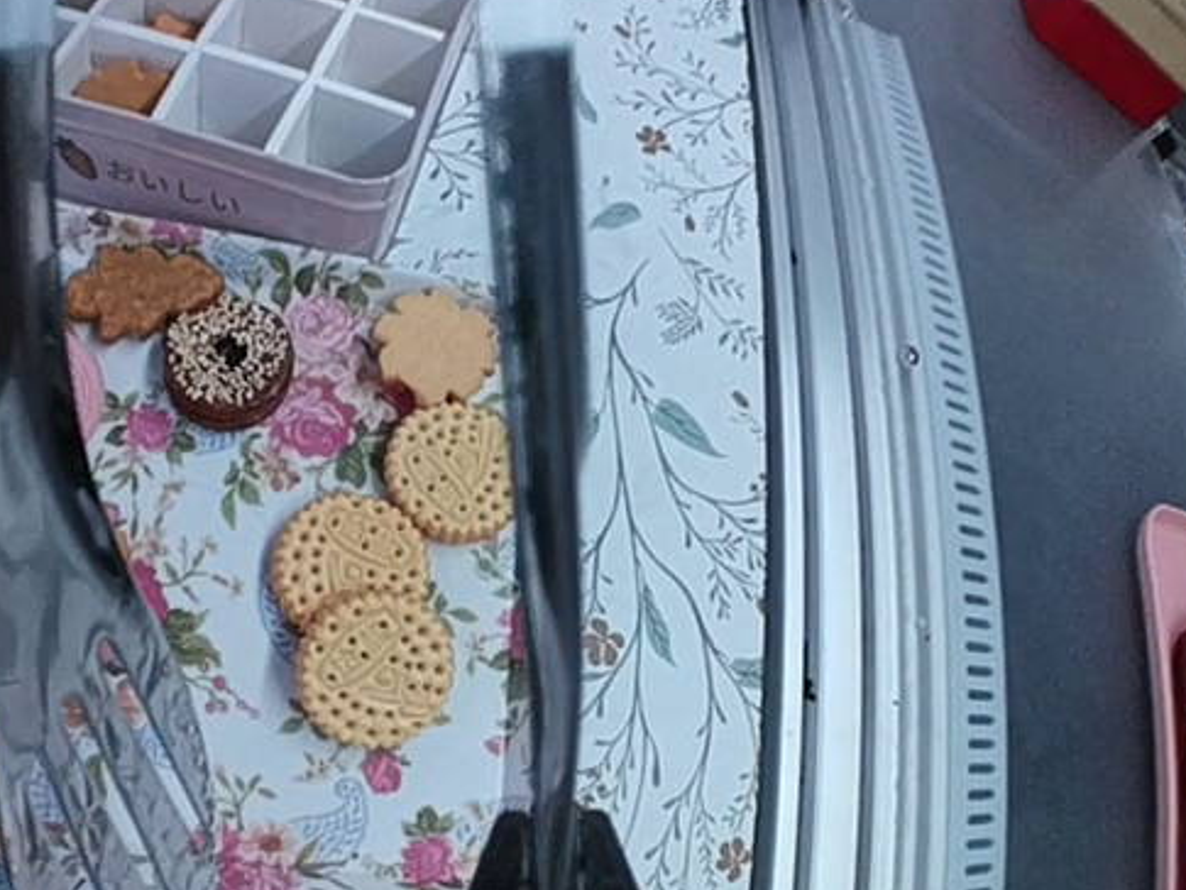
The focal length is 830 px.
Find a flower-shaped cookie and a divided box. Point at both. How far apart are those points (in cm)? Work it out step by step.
Flower-shaped cookie: at (436, 341), depth: about 28.3 cm
Divided box: at (294, 116), depth: about 25.8 cm
Gap in the image plane: about 8.8 cm
Depth gap = 28.3 - 25.8 = 2.5 cm
Straight-line distance = sqrt(gap in the image plane^2 + depth gap^2) = sqrt(8.8^2 + 2.5^2) = 9.1 cm
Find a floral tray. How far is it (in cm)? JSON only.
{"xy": [375, 830], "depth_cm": 22.8}
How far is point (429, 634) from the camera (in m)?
0.238
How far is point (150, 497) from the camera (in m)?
0.242
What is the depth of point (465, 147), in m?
0.344
